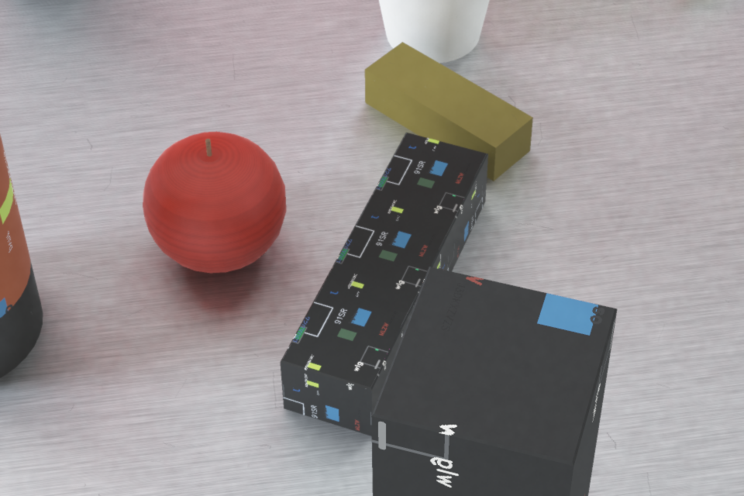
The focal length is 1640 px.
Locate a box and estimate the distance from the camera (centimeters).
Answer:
[382, 280], 81.7 centimeters

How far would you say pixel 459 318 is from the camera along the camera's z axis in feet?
1.880

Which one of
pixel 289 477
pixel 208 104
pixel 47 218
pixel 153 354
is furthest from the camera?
pixel 208 104

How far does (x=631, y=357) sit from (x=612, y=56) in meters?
0.232

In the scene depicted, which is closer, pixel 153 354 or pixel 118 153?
pixel 153 354

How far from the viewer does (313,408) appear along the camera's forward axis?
801 millimetres

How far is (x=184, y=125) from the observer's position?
951mm

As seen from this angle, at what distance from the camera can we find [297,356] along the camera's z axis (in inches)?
30.91

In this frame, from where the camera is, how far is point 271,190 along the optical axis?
0.841 m

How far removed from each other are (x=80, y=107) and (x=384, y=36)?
18.9 cm

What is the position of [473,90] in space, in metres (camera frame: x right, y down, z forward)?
(0.057, -0.089, 0.930)

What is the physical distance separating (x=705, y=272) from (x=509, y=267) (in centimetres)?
10.4

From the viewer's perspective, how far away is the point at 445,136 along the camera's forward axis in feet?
3.036

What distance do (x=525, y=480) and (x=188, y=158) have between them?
346mm

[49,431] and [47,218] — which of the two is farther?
[47,218]

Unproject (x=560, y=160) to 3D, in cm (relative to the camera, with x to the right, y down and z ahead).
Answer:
(10.7, -4.9, 92.8)

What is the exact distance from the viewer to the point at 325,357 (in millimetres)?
784

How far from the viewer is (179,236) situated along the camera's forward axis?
0.832 metres
